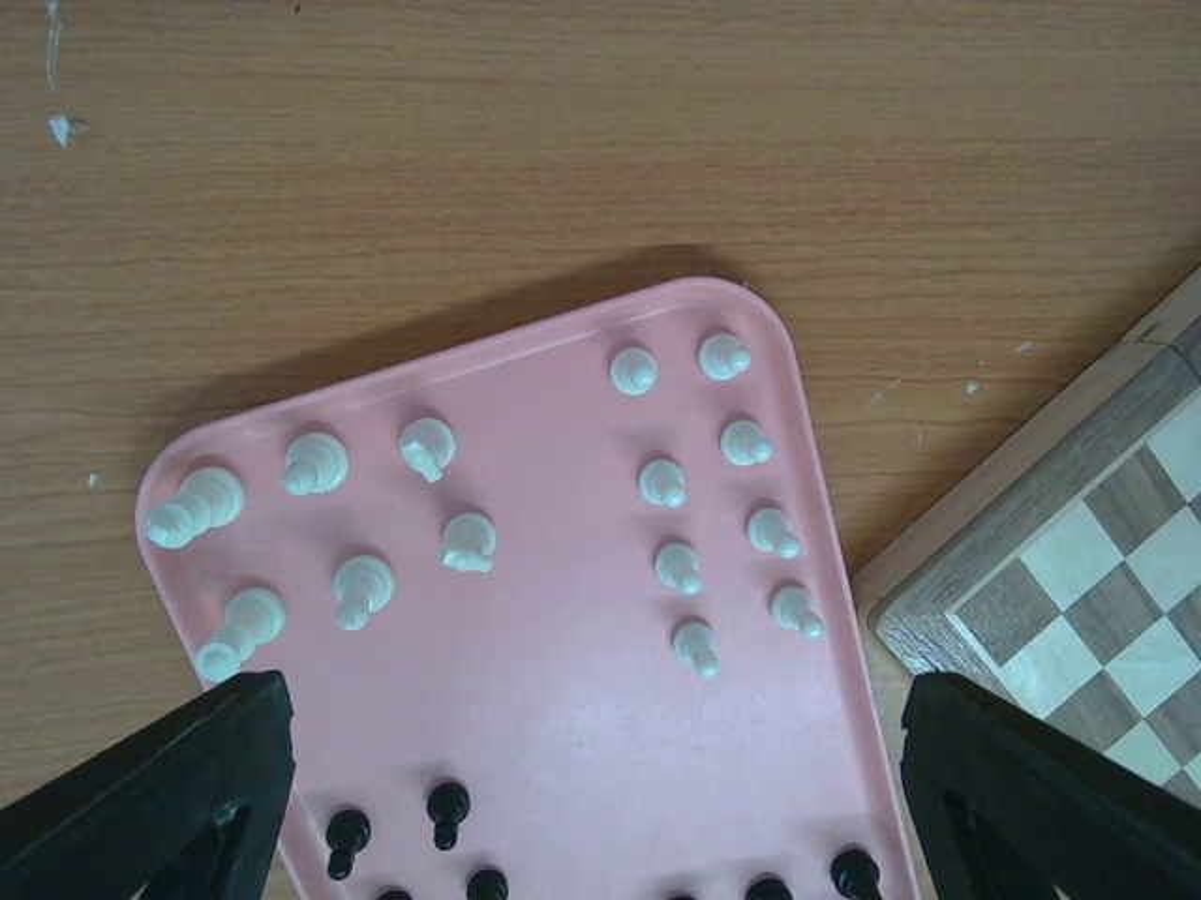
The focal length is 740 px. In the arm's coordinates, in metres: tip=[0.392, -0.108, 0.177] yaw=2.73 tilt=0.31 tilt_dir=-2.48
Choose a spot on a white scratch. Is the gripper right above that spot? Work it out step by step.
White scratch: at (51, 55)
Going straight down, the gripper lands at: (528, 477)
Offset right in the picture ≈ -0.138 m
Offset up in the picture ≈ 0.129 m
Picture right, in the arm's axes = (cos(yaw), sin(yaw)) = (cos(2.73), sin(2.73)) = (-0.916, 0.400)
Picture up, in the arm's axes = (-sin(yaw), cos(yaw)) = (-0.400, -0.916)
Move = offset right * picture right + offset up * picture up = -0.138 * (-0.916, 0.400) + 0.129 * (-0.400, -0.916) = (0.075, -0.173) m
New position = tip + move = (0.392, -0.108) + (0.075, -0.173) = (0.467, -0.281) m
Distance to move = sqrt(0.075^2 + (-0.173)^2) = 0.189 m
Lined up (within 0.02 m)? 0.189 >= 0.02, so no
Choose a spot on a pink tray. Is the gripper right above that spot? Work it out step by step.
Pink tray: at (627, 777)
Going straight down, the gripper lands at: (528, 477)
Offset right in the picture ≈ 0.036 m
Offset up in the picture ≈ -0.118 m
Picture right, in the arm's axes = (cos(yaw), sin(yaw)) = (cos(2.73), sin(2.73)) = (-0.916, 0.400)
Picture up, in the arm's axes = (-sin(yaw), cos(yaw)) = (-0.400, -0.916)
Move = offset right * picture right + offset up * picture up = 0.036 * (-0.916, 0.400) + (-0.118) * (-0.400, -0.916) = (0.014, 0.122) m
New position = tip + move = (0.392, -0.108) + (0.014, 0.122) = (0.406, 0.014) m
Distance to move = sqrt(0.014^2 + 0.122^2) = 0.123 m
Lined up (within 0.02 m)? 0.123 >= 0.02, so no
